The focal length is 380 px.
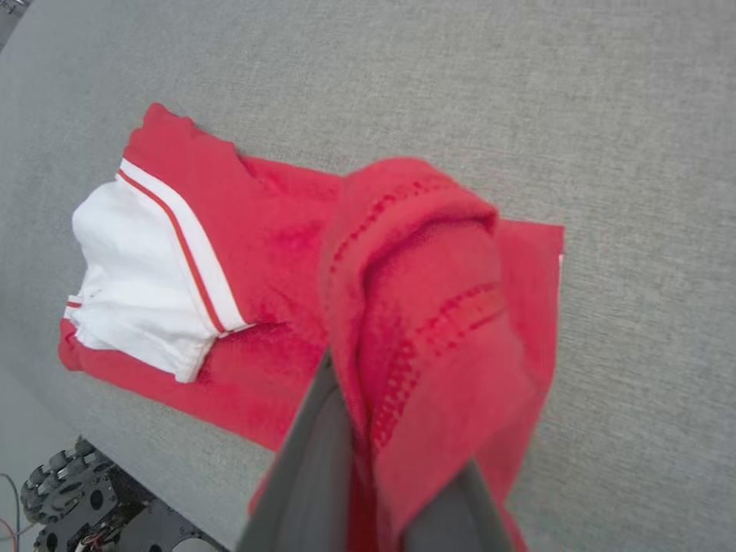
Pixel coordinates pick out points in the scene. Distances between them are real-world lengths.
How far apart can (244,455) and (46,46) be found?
18.78 inches

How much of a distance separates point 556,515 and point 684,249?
0.118 metres

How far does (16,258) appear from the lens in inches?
12.58

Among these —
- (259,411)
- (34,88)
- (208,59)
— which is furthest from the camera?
(34,88)

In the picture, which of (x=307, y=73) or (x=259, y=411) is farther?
(x=307, y=73)

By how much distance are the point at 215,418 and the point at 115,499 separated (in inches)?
15.53

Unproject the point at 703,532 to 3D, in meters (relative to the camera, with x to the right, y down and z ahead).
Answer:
(0.122, 0.093, 0.132)

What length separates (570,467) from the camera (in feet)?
0.490

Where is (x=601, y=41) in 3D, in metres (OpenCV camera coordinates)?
(0.113, -0.113, 0.179)

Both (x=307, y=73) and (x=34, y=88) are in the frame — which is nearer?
(x=307, y=73)

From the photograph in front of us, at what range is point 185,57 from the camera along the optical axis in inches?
11.03

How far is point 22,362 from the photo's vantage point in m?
0.301

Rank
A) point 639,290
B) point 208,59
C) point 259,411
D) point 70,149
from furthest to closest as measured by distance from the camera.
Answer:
point 70,149
point 208,59
point 259,411
point 639,290

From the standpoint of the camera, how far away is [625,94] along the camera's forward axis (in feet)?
0.555

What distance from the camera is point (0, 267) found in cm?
33.0

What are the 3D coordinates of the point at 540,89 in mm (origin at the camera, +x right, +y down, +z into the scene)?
(84, -91, 182)

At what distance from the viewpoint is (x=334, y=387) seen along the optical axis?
74 mm

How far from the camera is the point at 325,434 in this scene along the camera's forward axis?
6.6 centimetres

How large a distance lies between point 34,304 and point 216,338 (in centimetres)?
21.8

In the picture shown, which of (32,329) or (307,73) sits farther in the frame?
(32,329)

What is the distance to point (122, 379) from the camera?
0.745ft

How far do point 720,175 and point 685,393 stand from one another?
0.294ft

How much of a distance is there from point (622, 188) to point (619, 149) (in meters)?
0.019
